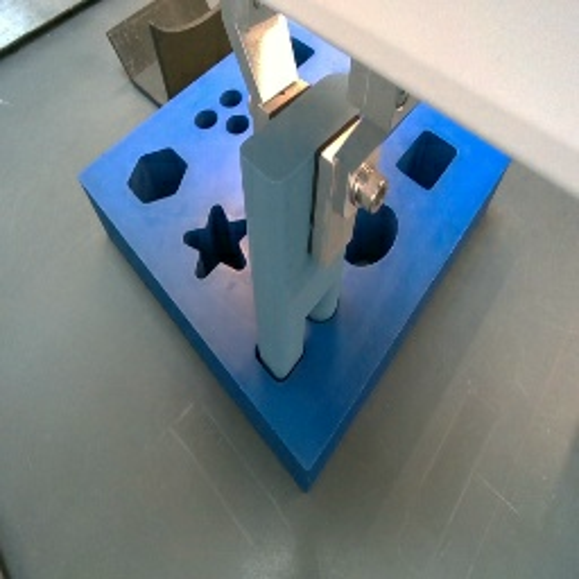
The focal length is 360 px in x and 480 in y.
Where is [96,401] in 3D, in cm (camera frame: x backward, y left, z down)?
(-24.0, 12.7, 5.6)

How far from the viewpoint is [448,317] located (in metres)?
0.257

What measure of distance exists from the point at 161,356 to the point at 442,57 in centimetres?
22.9

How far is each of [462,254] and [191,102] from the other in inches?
9.32

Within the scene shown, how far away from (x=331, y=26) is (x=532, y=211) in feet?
0.964

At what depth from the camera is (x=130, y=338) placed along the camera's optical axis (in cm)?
25.8

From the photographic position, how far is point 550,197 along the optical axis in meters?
0.300

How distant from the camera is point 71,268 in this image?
285 millimetres

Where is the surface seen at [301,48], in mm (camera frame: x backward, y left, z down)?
(-322, -18, -167)

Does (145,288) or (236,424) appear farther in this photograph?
(145,288)

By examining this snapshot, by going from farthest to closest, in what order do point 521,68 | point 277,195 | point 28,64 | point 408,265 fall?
point 28,64, point 408,265, point 277,195, point 521,68

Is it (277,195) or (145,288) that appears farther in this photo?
(145,288)

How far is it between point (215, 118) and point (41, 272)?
0.555 ft

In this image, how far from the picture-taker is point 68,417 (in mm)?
236

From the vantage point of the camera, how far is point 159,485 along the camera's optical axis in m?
0.217

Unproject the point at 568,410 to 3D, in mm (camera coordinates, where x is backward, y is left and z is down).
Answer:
(-228, -186, 58)

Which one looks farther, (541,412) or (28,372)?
(28,372)

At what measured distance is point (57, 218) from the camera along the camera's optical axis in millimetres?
307

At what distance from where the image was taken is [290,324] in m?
0.162

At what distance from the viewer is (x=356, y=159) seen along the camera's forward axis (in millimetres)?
111

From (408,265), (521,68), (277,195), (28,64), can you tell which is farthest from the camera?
(28,64)

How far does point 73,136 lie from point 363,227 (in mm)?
294

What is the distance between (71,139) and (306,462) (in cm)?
33.2
